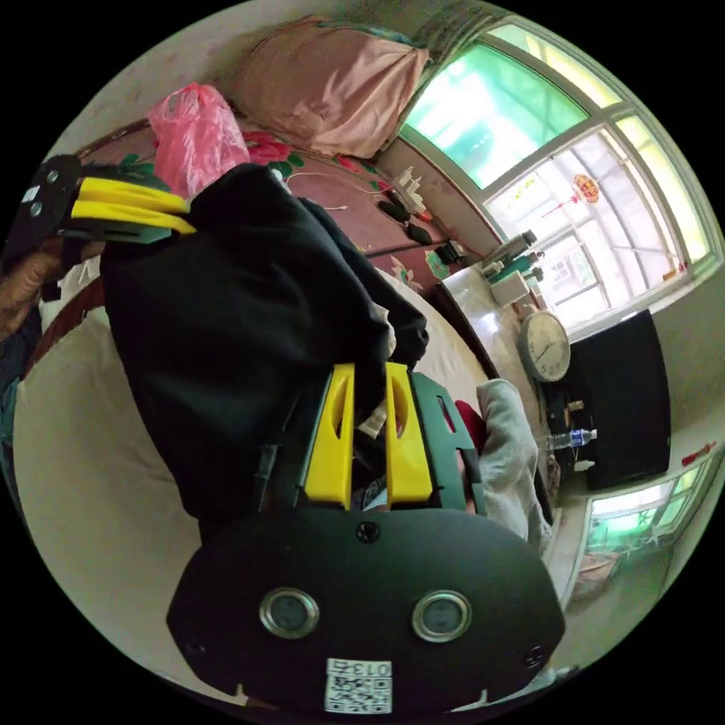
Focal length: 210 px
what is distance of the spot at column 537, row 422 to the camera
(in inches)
36 inches.
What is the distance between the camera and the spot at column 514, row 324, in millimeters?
1078 millimeters.
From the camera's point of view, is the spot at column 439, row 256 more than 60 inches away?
No.
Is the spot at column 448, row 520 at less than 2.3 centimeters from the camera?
No.
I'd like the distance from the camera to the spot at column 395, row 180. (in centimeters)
103 centimeters.
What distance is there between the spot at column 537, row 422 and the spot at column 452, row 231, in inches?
51 inches.
